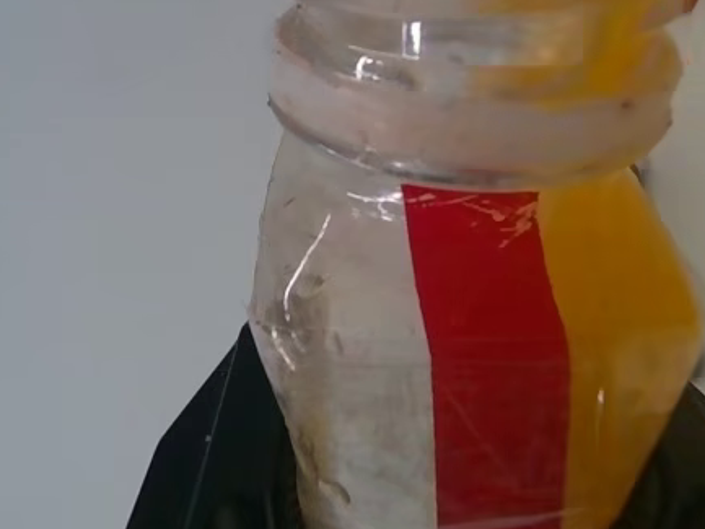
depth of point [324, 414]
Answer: 64mm
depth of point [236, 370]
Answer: 71mm
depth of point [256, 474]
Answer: 61mm
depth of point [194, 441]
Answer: 65mm
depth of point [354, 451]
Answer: 64mm
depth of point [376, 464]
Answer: 64mm
